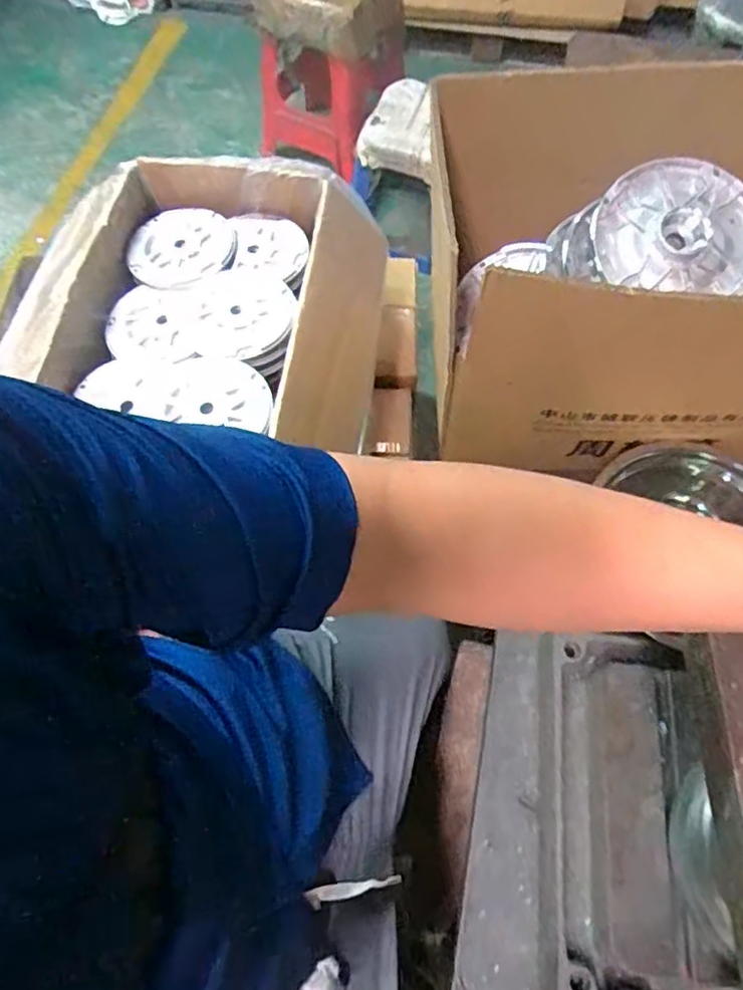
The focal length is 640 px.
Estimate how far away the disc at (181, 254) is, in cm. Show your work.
Edges: (127, 249), (236, 248)
Real span ≈ 14.2 cm
Span in pixels = √((236 - 127)² + (249 - 248)²) = 109 px
Distance = focal length · real span / span in pixels = 640 · 14.2 / 109 = 83.4 cm
